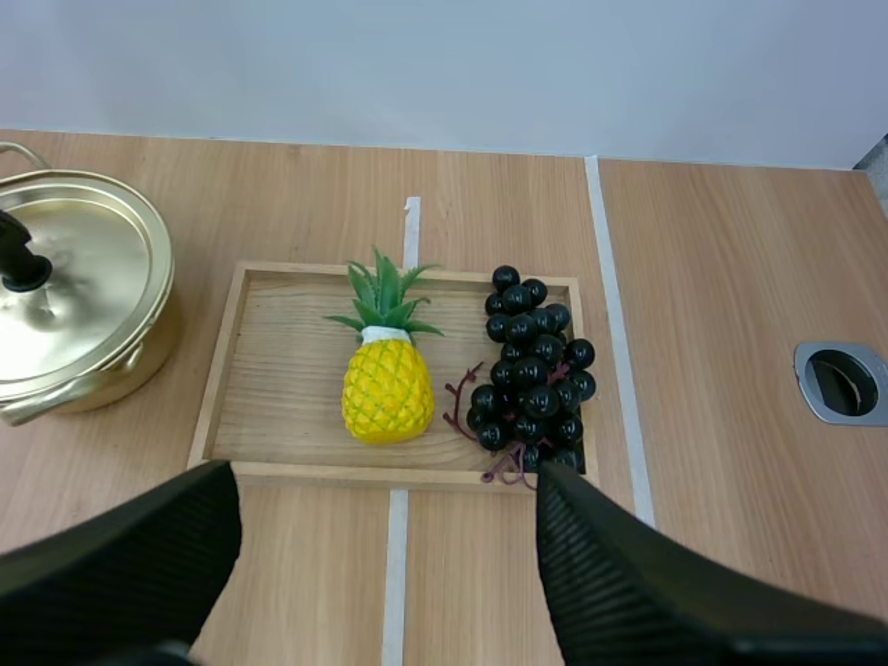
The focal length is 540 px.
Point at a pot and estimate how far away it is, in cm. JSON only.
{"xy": [70, 285], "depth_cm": 32.9}
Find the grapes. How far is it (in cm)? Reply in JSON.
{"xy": [534, 368], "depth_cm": 33.1}
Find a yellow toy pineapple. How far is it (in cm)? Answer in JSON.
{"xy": [385, 389], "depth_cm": 32.0}
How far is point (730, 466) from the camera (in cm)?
37.9
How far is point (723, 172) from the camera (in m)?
0.507
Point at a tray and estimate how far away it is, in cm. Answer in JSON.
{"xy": [271, 403], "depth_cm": 37.3}
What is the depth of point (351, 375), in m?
0.335
